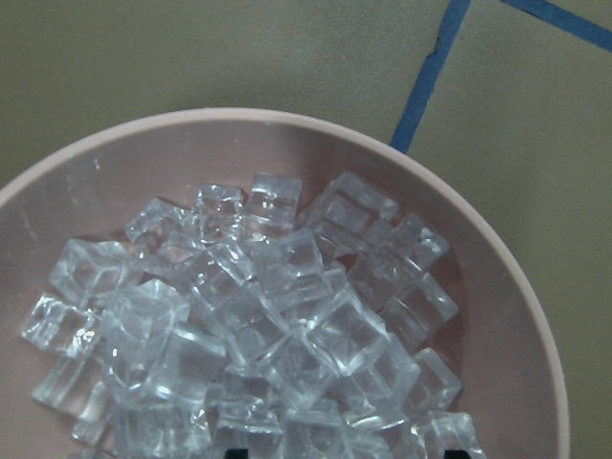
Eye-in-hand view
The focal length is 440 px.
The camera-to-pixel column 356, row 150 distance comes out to 134 mm.
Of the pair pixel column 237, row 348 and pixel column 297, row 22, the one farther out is pixel column 297, row 22.
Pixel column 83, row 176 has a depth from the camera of 136 mm.
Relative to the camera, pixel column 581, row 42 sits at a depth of 230 mm.
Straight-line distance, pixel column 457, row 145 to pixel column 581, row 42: 86 mm.
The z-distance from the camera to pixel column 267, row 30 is 222 mm.
